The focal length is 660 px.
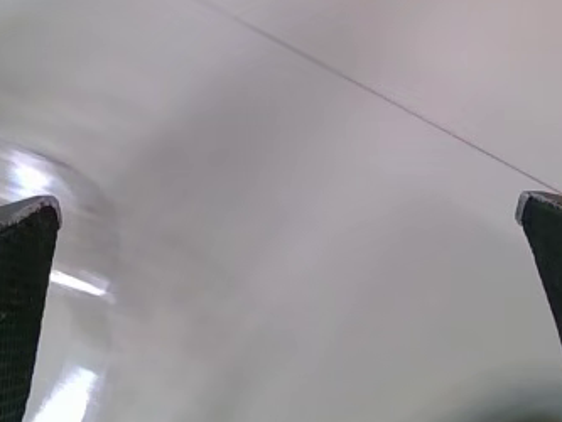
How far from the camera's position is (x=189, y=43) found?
324 millimetres

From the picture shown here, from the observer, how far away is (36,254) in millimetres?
90

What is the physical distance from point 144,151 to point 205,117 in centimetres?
3.2

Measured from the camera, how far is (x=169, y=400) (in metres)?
0.241

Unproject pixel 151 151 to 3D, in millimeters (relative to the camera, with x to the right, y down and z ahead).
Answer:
(-59, -27, 294)

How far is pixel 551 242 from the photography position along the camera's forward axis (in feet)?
0.316

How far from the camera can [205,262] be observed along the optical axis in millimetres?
267

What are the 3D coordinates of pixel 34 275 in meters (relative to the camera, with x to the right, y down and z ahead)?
(-0.034, 0.009, 0.089)

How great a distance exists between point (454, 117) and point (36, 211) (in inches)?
9.28

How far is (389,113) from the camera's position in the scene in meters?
0.297

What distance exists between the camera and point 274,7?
1.092ft

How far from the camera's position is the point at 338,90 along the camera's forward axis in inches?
12.02

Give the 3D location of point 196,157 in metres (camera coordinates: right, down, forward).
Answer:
(-0.038, -0.024, 0.291)

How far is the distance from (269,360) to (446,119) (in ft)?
0.432

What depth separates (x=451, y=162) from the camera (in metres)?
0.282
